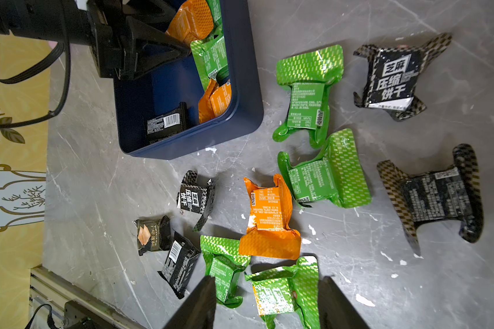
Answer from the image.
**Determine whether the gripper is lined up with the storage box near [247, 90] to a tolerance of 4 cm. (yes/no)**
No

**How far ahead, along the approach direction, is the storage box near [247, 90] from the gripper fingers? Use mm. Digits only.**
154

